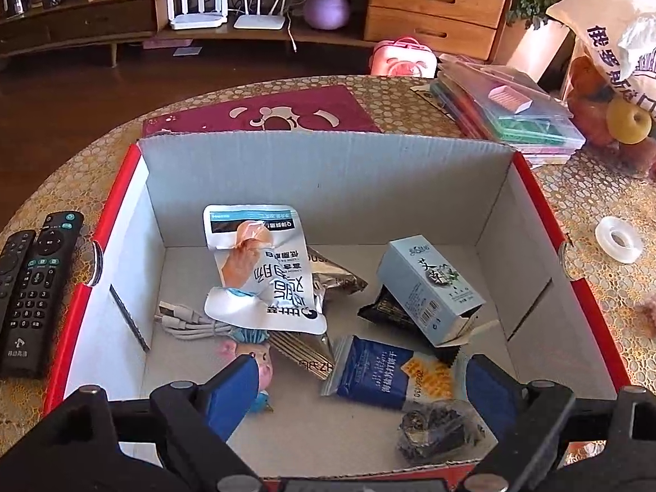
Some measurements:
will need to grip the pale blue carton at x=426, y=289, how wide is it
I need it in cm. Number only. 4
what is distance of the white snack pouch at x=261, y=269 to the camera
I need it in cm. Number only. 25
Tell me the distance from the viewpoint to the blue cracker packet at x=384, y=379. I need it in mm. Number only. 266
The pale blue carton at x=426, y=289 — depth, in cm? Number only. 26
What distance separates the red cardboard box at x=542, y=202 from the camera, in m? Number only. 0.26
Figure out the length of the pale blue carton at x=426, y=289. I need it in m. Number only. 0.07
